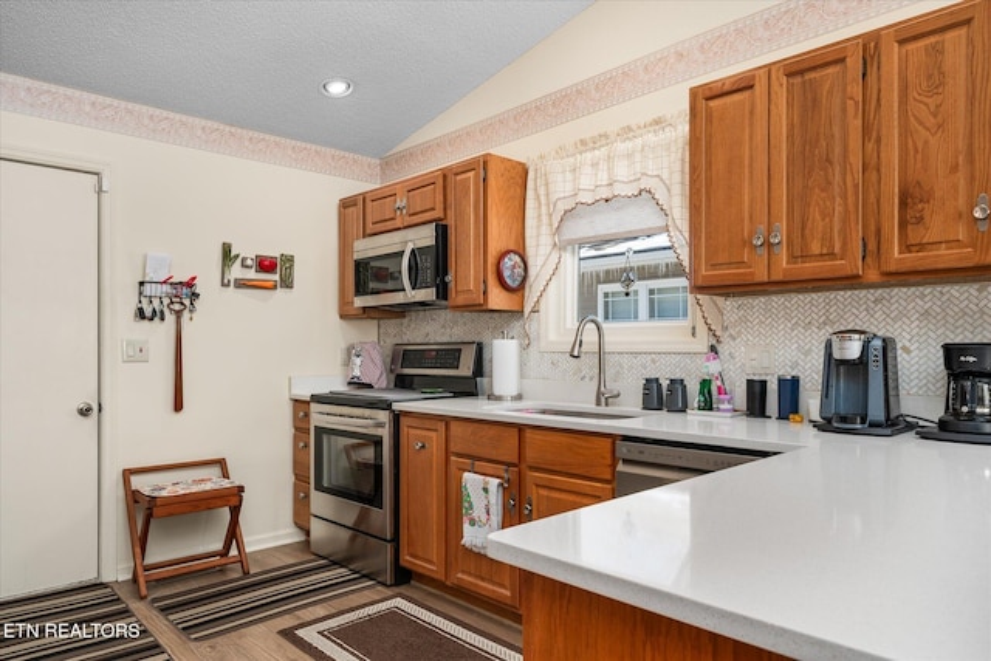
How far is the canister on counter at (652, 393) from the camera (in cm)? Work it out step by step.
Edges: (652, 377), (652, 410)
True size ≈ 14.1 cm
Apparent size = 410 − 377 = 33 px
Focal length ≈ 660 px
Depth = focal length × true size ÷ apparent size = 660 × 14.1 ÷ 33 = 282.0 cm
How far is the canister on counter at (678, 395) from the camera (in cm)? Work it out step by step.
Edges: (676, 378), (676, 412)
True size ≈ 14.1 cm
Apparent size = 412 − 378 = 34 px
Depth = focal length × true size ÷ apparent size = 660 × 14.1 ÷ 34 = 273.7 cm
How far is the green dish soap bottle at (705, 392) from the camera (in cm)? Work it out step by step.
Edges: (706, 377), (705, 410)
True size ≈ 13.3 cm
Apparent size = √((706 − 705)² + (410 − 377)²) = 33 px
Depth = focal length × true size ÷ apparent size = 660 × 13.3 ÷ 33 = 266.0 cm
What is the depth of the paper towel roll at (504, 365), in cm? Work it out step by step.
Edges: (506, 338), (506, 399)
True size ≈ 31.2 cm
Apparent size = 399 − 338 = 61 px
Depth = focal length × true size ÷ apparent size = 660 × 31.2 ÷ 61 = 337.6 cm
